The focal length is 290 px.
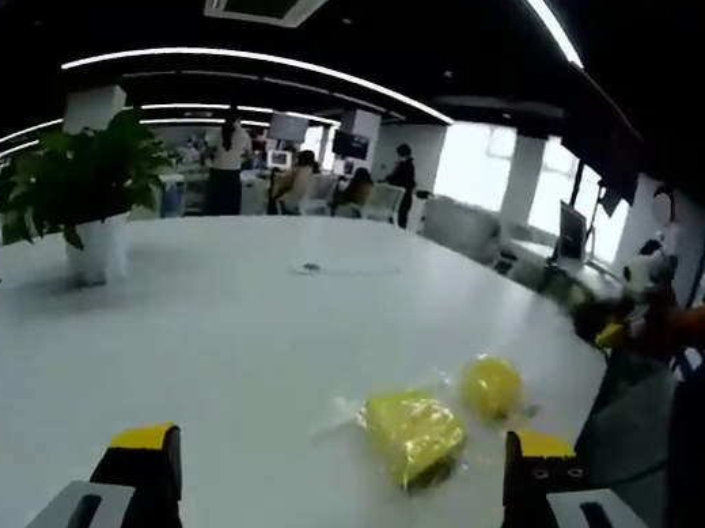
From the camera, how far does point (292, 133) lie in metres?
3.188

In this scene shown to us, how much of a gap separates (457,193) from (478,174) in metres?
0.606

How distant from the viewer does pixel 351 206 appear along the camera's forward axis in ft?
11.380

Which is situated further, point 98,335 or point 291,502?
point 98,335

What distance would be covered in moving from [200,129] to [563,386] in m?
7.094

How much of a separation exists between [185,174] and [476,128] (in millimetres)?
5103

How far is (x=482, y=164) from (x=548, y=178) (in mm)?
1324

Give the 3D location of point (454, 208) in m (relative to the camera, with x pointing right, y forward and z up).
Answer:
(0.631, 1.696, 0.355)

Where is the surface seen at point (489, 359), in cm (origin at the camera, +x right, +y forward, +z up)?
(18.5, 34.0, -12.3)

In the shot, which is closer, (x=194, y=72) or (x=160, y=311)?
(x=160, y=311)

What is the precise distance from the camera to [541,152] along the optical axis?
400.8 centimetres

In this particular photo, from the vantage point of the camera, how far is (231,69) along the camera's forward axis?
380.8 centimetres

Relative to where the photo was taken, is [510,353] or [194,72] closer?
[510,353]

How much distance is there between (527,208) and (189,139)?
22.872ft

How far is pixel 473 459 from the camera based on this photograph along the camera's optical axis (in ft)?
0.743

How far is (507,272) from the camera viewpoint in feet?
7.484

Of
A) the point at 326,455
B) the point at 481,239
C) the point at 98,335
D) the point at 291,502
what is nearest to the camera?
the point at 291,502

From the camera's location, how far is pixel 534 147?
161.09 inches

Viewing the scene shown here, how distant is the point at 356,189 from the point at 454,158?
300.6cm

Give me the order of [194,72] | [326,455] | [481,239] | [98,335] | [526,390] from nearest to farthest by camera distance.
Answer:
[326,455] → [98,335] → [526,390] → [481,239] → [194,72]

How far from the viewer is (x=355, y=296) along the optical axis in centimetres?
55.2

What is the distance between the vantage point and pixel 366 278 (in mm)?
649

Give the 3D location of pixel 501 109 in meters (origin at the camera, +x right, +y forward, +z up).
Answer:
(2.478, 3.839, 2.655)
